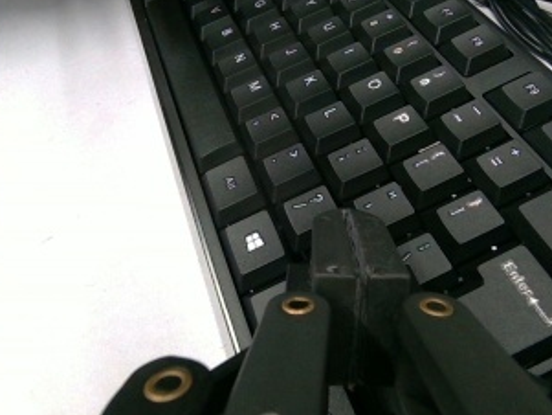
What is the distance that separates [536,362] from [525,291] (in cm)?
1.7

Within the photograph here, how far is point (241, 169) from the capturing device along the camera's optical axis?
0.442 ft

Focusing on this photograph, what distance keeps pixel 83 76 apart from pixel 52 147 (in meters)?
0.046

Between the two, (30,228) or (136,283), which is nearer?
(136,283)

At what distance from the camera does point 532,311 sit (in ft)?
0.297

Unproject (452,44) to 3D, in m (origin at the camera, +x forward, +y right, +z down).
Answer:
(0.138, 0.063, -0.058)

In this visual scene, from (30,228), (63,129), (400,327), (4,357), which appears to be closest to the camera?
(400,327)

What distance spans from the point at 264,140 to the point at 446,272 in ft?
0.236

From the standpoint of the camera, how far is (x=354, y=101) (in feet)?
0.449

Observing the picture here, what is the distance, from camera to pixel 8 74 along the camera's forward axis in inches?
8.95

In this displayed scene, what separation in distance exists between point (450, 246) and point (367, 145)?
4.1 cm

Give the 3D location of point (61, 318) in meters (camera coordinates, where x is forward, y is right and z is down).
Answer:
(0.143, -0.074, 0.039)

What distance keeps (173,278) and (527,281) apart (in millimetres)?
108

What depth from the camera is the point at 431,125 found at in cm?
12.8

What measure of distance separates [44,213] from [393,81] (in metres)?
0.148

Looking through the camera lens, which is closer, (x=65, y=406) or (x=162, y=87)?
(x=65, y=406)

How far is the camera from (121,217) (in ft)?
0.523

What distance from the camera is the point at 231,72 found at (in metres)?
0.160

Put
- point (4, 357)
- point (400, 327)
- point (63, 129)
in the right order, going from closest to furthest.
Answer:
point (400, 327), point (4, 357), point (63, 129)

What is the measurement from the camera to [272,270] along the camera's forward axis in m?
0.115

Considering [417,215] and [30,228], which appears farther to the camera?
[30,228]

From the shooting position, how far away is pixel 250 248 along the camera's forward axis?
0.119 meters

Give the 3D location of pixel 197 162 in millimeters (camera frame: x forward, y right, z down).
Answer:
(146, -28, -16)
